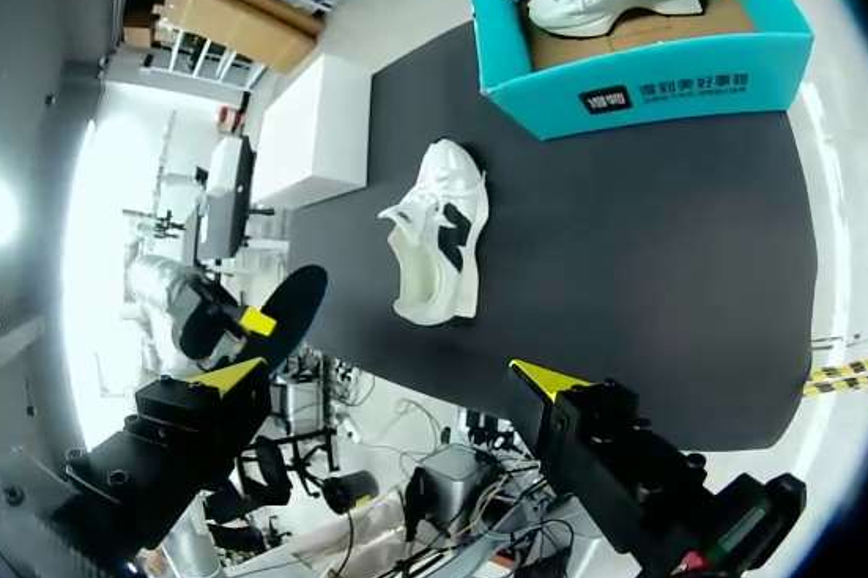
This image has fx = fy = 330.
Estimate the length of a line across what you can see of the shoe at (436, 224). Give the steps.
Physical size ≈ 26.0 cm
Opposite edges: (424, 155), (452, 318)
Size in the image = √((452 - 424)² + (318 - 155)²) = 165 px
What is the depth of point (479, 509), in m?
0.908
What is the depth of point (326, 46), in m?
2.702
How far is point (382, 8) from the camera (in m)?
2.094
